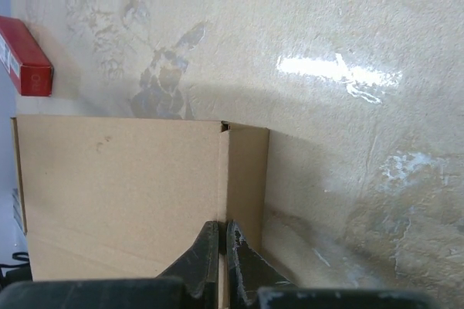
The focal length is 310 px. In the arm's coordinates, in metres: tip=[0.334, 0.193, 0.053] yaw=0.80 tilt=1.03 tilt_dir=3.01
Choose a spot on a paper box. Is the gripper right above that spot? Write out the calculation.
Paper box: at (122, 192)
Where the gripper would land: (277, 213)
Error right in the picture ≈ -0.061 m
Error up in the picture ≈ 0.014 m
Picture right, in the arm's axes = (cos(yaw), sin(yaw)) = (cos(0.80), sin(0.80)) = (0.697, 0.717)
Picture up, in the arm's axes = (-sin(yaw), cos(yaw)) = (-0.717, 0.697)
Move = error right × picture right + error up × picture up = -0.061 × (0.697, 0.717) + 0.014 × (-0.717, 0.697) = (-0.053, -0.034) m
Target = tip + move = (0.334, 0.193) + (-0.053, -0.034) = (0.281, 0.159) m
Distance to move = √((-0.053)² + (-0.034)²) = 0.063 m
Lined up (within 0.02 m)? 0.063 ≥ 0.02, so no
